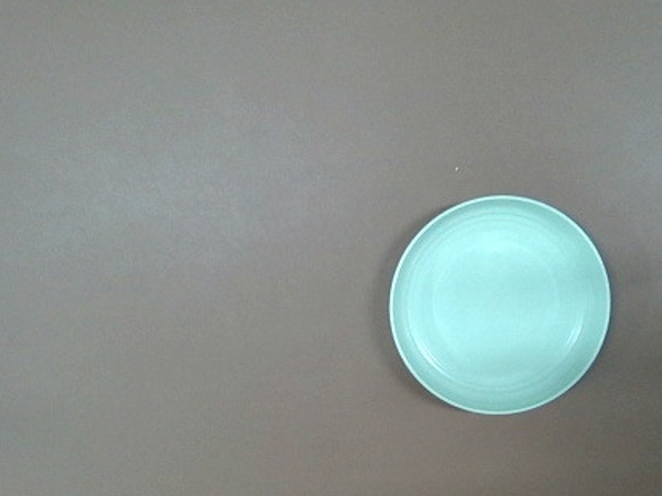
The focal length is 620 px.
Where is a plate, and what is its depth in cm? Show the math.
Location: (501, 284)
Edge pixels: (421, 383), (577, 227)
Apparent size = √((577 - 421)² + (383 - 227)²) = 221 px
Actual size ≈ 18.6 cm
Depth = focal length × actual size / apparent size = 620 × 18.6 / 221 = 52.2 cm
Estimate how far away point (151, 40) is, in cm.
52.0
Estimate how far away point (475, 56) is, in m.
0.513
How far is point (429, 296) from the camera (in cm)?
53.9
